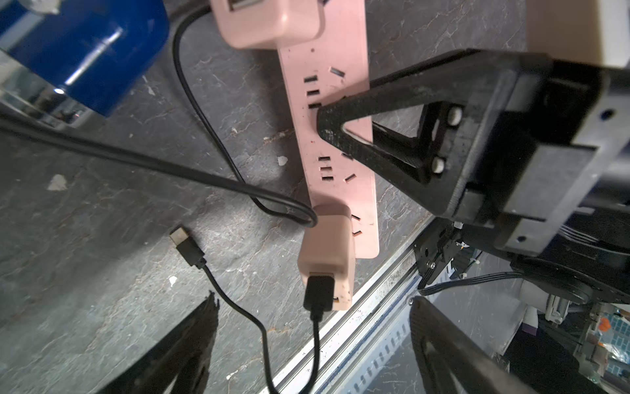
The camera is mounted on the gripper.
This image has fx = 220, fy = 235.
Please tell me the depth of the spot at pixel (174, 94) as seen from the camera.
11.7 cm.

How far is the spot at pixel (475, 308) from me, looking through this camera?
41.1 cm.

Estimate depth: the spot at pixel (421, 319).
8.8 cm.

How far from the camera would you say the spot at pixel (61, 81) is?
7.5 cm.

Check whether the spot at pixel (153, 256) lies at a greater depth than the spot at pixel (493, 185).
Yes.

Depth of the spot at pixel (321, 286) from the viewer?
10.8 cm.

